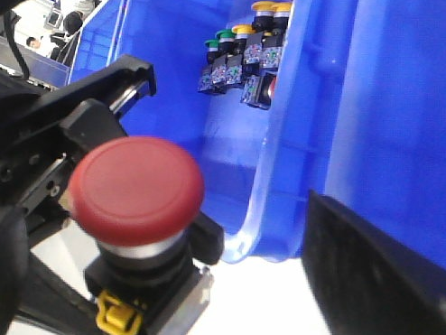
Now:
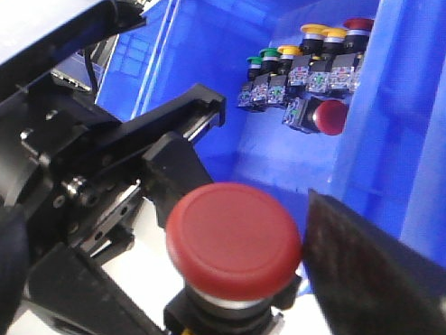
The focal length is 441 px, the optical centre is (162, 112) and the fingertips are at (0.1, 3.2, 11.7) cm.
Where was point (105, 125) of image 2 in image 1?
[19, 98]
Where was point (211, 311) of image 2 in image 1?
[123, 265]
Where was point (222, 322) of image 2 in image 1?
[134, 275]
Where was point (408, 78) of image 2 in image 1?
[335, 33]
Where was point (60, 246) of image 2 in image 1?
out of view
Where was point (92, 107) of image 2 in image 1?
[11, 84]
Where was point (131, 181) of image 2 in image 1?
[57, 155]
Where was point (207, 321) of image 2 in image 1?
[122, 277]
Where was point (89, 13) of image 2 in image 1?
out of view
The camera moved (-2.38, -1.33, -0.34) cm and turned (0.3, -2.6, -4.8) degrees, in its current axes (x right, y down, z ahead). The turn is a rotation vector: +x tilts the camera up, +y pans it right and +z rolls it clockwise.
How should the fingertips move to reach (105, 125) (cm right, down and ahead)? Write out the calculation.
Match in image 1: (19, 98)
Lens distortion: small
Without the rotation = (19, 98) rotated by (-0.3, 2.6, 4.8) degrees = (42, 90)
Shift in x = 42 - 105 = -63 px
Pixels from centre = 42 - 162 = -120 px
Depth = (focal length * move right - pixels from centre * move ahead) / shift = (441 * (-2.38) - (-120) * (-0.34)) / (-63) = (-1049.58 - 40.8) / (-63) = -1090.38 / (-63) = 17.3 cm
Right of the camera = (x - centre x) * depth / focal length = (105 - 162) * 17.3 / 441 = -2.2 cm
Down from the camera = (y - centre y) * depth / focal length = (125 - 112) * 17.3 / 441 = 0.5 cm
From the fingertips = (right, down, depth) - fingertips = (-2.2, 0.5, 17.3) - (0.1, 3.2, 11.7) = (-2.3, -2.7, 5.6) cm
Would the fingertips close on that exact spot? no
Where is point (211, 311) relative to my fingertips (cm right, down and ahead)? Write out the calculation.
Match in image 1: (123, 265)
Lens distortion: small
Without the rotation = (123, 265) rotated by (-0.3, 2.6, 4.8) degrees = (130, 264)
Shift in x = 130 - 211 = -81 px
Pixels from centre = 130 - 162 = -32 px
Depth = (focal length * move right - pixels from centre * move ahead) / shift = (441 * (-2.38) - (-32) * (-0.34)) / (-81) = (-1049.58 - 10.88) / (-81) = -1060.46 / (-81) = 13.1 cm
Right of the camera = (x - centre x) * depth / focal length = (211 - 162) * 13.1 / 441 = 1.5 cm
Down from the camera = (y - centre y) * depth / focal length = (311 - 112) * 13.1 / 441 = 5.9 cm
From the fingertips = (right, down, depth) - fingertips = (1.5, 5.9, 13.1) - (0.1, 3.2, 11.7) = (1.4, 2.7, 1.4) cm
Would the fingertips close on that exact spot? no
